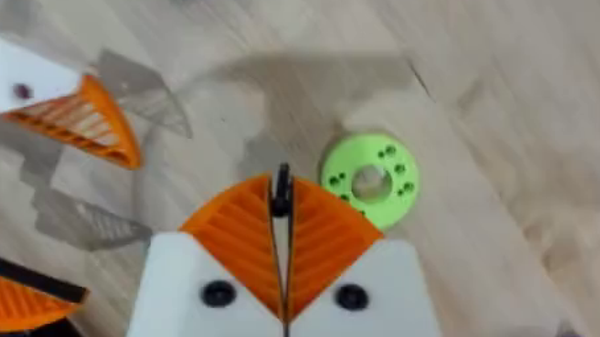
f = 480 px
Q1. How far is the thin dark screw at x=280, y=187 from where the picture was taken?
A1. Roughly 18.3 cm from the viewpoint.

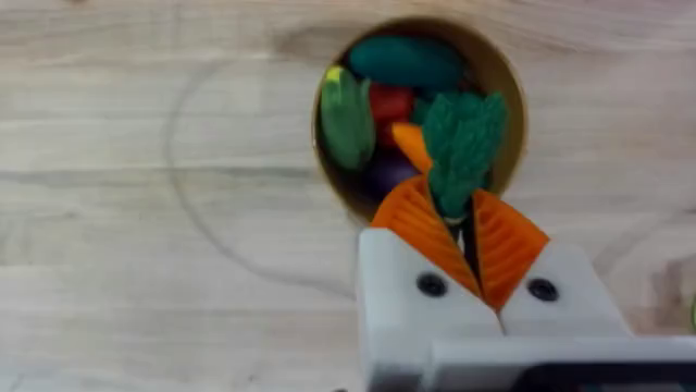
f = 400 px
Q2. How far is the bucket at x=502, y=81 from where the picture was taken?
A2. Roughly 28.9 cm from the viewpoint.

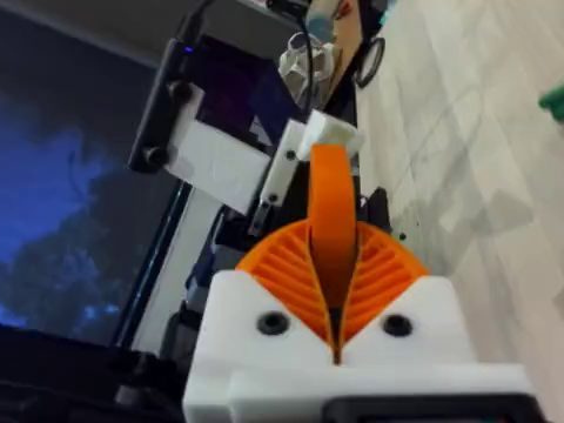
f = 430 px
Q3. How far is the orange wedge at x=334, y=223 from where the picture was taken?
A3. Roughly 17.8 cm from the viewpoint.

